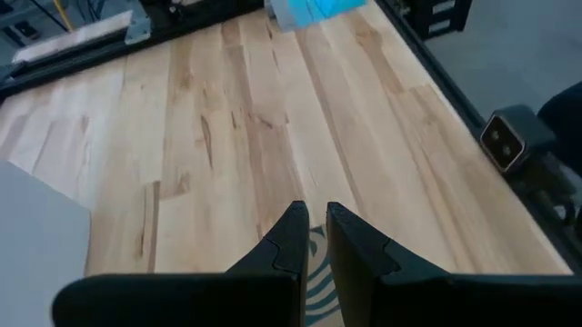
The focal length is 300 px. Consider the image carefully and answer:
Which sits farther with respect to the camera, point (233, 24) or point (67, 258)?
point (233, 24)

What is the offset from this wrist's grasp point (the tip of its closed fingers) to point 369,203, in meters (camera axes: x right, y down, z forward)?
(0.066, 0.018, 0.186)

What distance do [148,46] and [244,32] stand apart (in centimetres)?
19.6

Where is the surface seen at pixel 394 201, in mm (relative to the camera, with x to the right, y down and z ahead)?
(100, 34, 292)

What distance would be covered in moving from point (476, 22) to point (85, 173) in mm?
1814

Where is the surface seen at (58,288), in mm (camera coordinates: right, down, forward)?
(-233, 121, 289)

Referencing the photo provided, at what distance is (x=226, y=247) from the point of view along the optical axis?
0.305m

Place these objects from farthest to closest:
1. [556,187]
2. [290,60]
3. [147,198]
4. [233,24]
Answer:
[233,24]
[290,60]
[147,198]
[556,187]

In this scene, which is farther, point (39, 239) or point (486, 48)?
point (486, 48)

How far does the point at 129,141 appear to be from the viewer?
0.429m

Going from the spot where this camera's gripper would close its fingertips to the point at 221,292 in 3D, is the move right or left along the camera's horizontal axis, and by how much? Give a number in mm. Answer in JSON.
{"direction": "left", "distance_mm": 19}

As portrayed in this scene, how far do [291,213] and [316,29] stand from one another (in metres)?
0.448

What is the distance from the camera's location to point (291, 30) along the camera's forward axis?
19.17 inches

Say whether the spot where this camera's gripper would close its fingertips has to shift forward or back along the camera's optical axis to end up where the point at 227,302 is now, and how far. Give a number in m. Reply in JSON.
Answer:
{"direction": "back", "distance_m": 0.074}

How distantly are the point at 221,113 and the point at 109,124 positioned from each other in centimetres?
19.4

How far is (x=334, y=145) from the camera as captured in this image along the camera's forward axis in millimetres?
343

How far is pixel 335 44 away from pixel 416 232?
30.2cm

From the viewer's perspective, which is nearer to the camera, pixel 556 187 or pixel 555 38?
pixel 556 187

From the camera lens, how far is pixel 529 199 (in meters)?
0.263

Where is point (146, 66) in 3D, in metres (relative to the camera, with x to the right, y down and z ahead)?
(-0.265, -0.181, 0.529)

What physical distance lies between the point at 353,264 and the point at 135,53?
24.99 inches

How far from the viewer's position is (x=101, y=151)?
0.431m

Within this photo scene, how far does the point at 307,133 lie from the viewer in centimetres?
36.1

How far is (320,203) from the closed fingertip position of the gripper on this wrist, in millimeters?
200

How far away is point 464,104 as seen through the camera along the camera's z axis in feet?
1.093

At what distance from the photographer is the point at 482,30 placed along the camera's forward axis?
1463mm

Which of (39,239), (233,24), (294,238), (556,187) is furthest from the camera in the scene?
(233,24)
